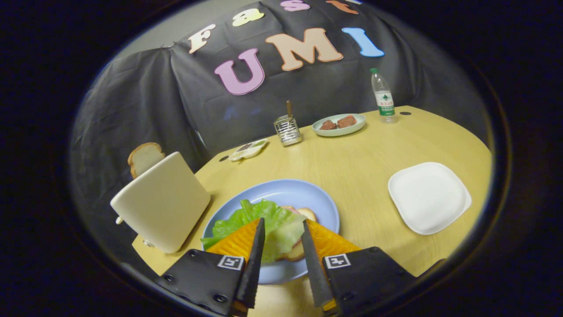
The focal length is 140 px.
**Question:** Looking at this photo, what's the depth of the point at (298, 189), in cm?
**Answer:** 24.8 centimeters

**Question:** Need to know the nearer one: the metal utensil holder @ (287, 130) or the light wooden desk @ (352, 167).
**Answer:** the light wooden desk

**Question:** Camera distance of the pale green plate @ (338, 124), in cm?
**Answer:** 49.9 centimeters

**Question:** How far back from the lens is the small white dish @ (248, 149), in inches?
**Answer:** 24.2 inches

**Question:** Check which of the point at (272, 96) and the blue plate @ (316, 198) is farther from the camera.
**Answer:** the point at (272, 96)

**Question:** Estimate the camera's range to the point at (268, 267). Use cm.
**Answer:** 13.1 centimeters

